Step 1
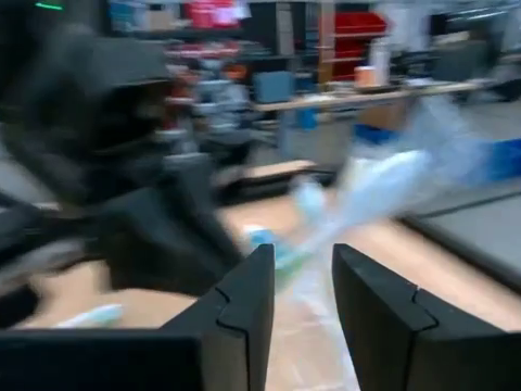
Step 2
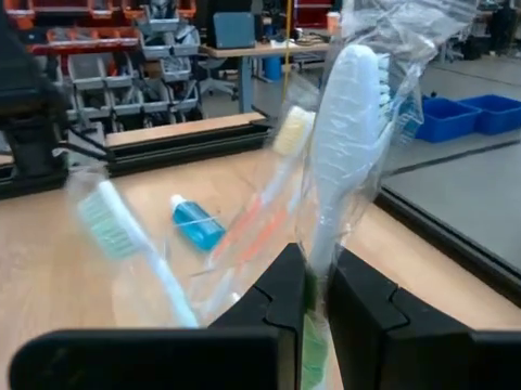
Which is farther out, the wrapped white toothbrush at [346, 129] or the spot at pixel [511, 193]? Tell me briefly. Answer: Probably the spot at pixel [511, 193].
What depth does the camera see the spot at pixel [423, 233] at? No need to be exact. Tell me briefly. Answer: Its depth is about 0.4 m.
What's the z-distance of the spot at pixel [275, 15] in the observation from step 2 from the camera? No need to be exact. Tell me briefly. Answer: Roughly 2.4 m.
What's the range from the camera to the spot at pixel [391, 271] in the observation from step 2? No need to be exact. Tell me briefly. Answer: It's roughly 0.3 m from the lens.
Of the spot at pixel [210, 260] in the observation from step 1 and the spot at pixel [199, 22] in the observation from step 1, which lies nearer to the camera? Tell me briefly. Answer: It's the spot at pixel [210, 260] in the observation from step 1.
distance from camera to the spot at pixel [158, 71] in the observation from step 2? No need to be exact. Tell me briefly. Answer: Estimated at 2.0 m.
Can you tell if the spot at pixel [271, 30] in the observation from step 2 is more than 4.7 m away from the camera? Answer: No
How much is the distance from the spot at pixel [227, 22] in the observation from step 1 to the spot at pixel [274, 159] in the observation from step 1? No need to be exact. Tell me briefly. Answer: The distance is about 1.3 m.
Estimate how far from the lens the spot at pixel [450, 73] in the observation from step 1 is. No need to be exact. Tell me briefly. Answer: It's roughly 3.5 m from the lens.
